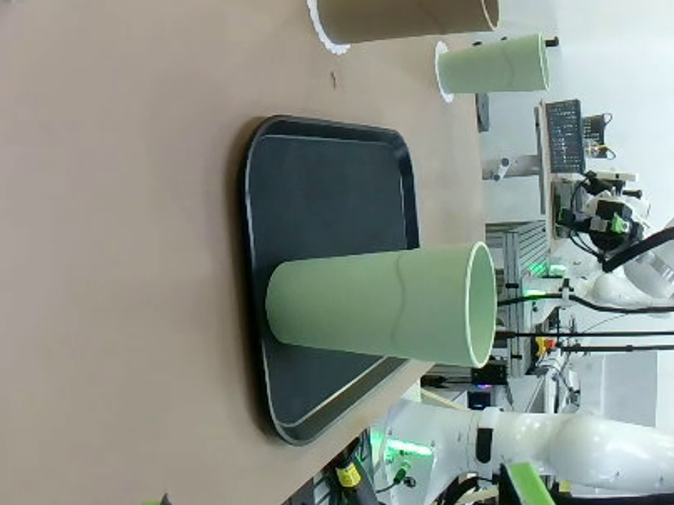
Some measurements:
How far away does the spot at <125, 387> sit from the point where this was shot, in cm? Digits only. 32.5
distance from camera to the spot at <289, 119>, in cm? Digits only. 46.5
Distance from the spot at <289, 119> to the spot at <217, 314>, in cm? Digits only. 16.4
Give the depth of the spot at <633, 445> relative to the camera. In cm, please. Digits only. 78.4
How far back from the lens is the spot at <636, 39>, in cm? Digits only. 259.5
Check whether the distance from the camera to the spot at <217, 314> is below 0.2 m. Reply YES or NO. NO
